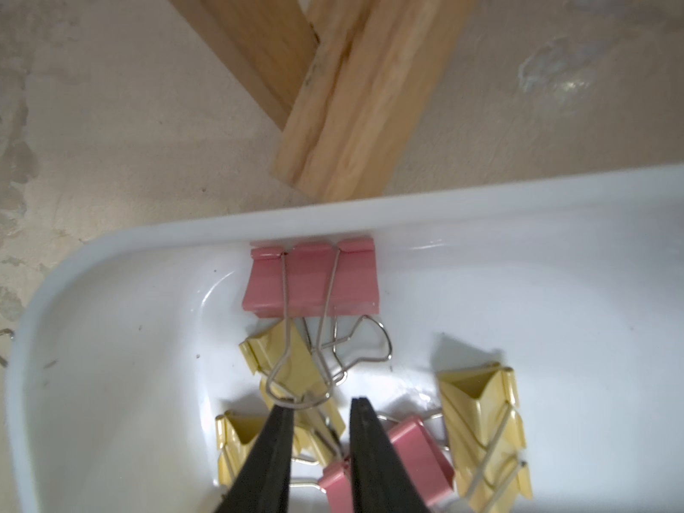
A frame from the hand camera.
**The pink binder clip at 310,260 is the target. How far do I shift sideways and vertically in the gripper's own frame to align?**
Go 5mm to the left and 38mm up.

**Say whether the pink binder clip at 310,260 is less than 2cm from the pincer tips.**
no

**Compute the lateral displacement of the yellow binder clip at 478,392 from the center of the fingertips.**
Roughly 57mm to the right.

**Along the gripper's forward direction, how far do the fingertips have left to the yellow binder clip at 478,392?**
It's 10mm.

